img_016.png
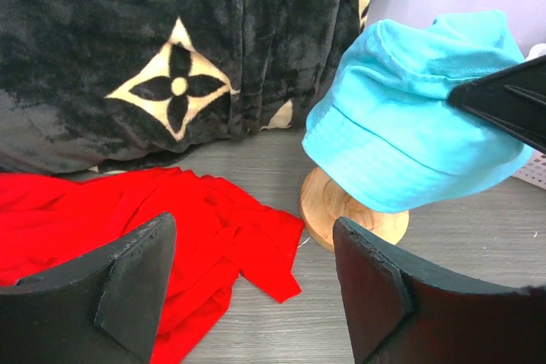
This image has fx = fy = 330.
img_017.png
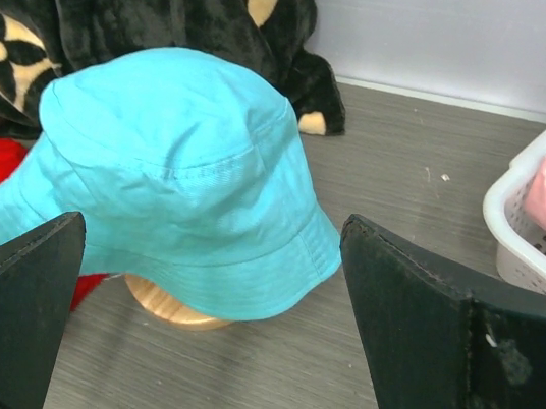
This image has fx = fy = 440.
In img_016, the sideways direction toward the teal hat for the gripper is right.
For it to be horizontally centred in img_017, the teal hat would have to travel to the right.
